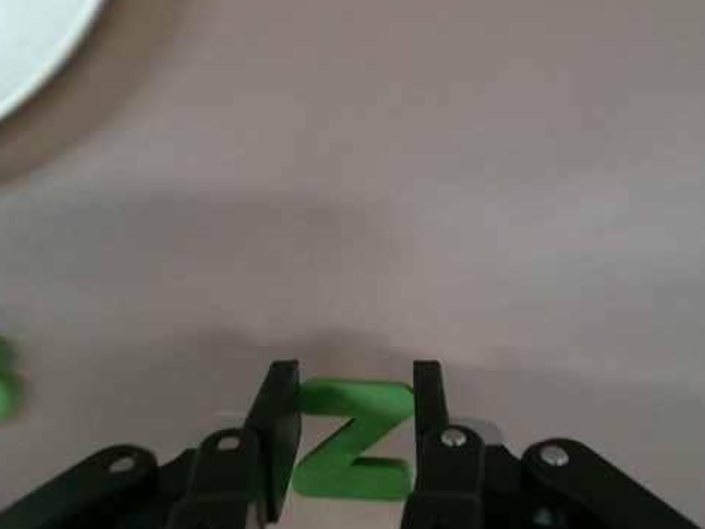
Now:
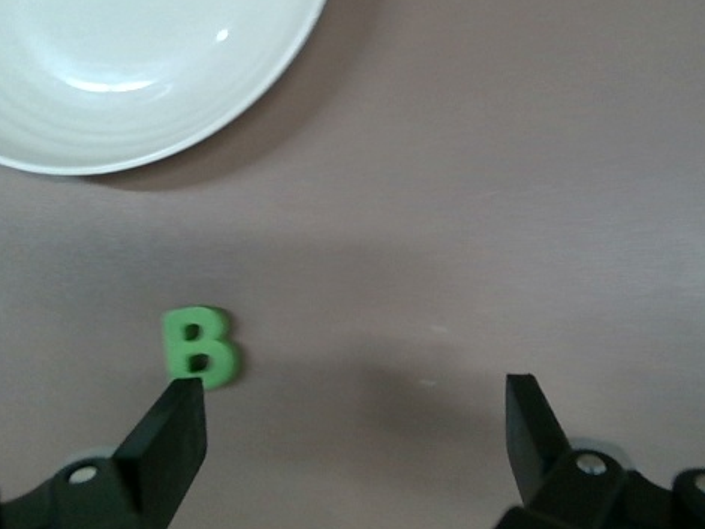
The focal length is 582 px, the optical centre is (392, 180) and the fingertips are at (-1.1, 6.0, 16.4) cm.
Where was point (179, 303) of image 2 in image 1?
out of view
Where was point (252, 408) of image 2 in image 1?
[29, 449]
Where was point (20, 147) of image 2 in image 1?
out of view
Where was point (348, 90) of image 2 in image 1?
[152, 85]
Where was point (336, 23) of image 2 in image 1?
[139, 11]
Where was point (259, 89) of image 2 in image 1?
[33, 80]
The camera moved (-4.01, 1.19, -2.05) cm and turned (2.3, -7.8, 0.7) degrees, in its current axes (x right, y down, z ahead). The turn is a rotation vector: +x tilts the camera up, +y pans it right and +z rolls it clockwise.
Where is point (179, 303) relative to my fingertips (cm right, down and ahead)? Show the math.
In image 1: out of view, so can't triangulate
Estimated depth ≈ 23.7 cm
Right of the camera = (x − centre x) × depth ÷ focal length = (179 − 392) × 23.7 ÷ 582 = -8.7 cm
Down from the camera = (y − centre y) × depth ÷ focal length = (303 − 180) × 23.7 ÷ 582 = 5.0 cm
From the fingertips = (right, down, depth) − fingertips = (-8.7, 5.0, 23.7) − (-1.1, 6.0, 16.4) = (-7.6, -1.0, 7.3) cm
Between the fingers? no
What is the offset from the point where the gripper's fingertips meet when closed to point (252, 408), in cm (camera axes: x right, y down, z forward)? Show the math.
In image 1: (29, 449)
Lens distortion: small
With the camera's turn undone = (29, 449) rotated by (-2.3, 7.8, -0.7) degrees = (129, 461)
Disparity in x = 129 − 252 = -123 px
Pixels from centre = 129 − 392 = -263 px
Depth = (focal length × move right − pixels from centre × move ahead) ÷ disparity = (582 × (-4.01) − (-263) × (-2.05)) ÷ (-123) = (-2333.82 − 539.15) ÷ (-123) = -2872.97 ÷ (-123) = 23.4 cm
Right of the camera = (x − centre x) × depth ÷ focal length = (252 − 392) × 23.4 ÷ 582 = -5.6 cm
Down from the camera = (y − centre y) × depth ÷ focal length = (408 − 180) × 23.4 ÷ 582 = 9.2 cm
From the fingertips = (right, down, depth) − fingertips = (-5.6, 9.2, 23.4) − (-1.1, 6.0, 16.4) = (-4.5, 3.2, 7.0) cm
Between the fingers? no
